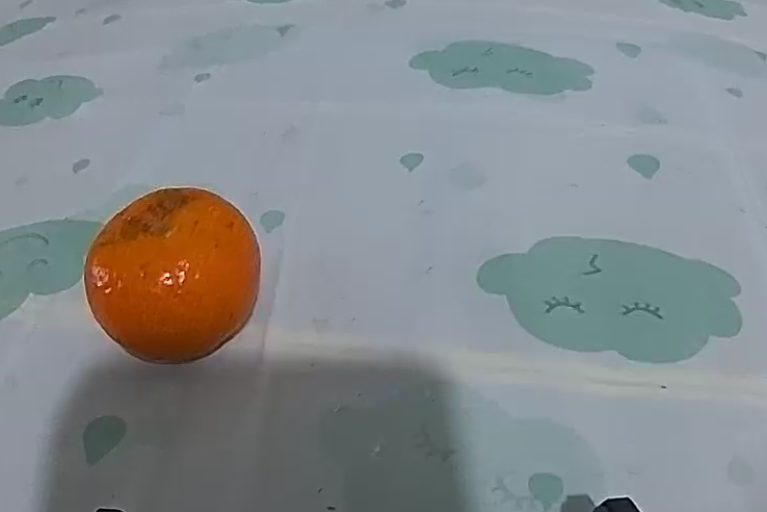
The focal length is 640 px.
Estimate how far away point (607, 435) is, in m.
0.130
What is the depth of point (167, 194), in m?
0.145
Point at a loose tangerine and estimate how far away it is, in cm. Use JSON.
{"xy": [172, 273], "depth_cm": 13.3}
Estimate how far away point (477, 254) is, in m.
0.168
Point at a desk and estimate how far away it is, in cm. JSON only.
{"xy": [577, 135], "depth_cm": 20.1}
